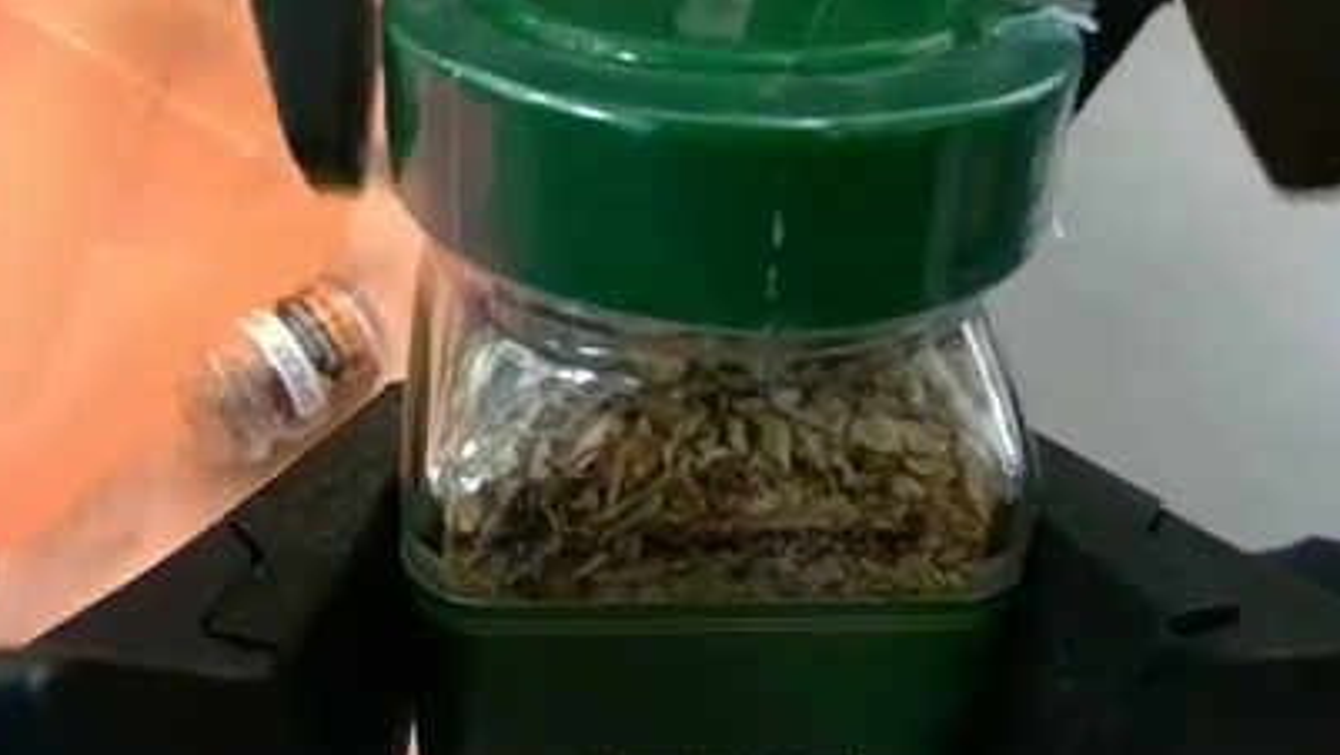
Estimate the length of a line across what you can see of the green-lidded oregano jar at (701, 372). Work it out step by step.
True size ≈ 3.9 cm
Endpoints: (412, 372), (1000, 372)
Apparent size = 1000 - 412 = 588 px
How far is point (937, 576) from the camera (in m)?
0.068
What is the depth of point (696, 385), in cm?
6.4
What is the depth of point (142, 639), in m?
0.058
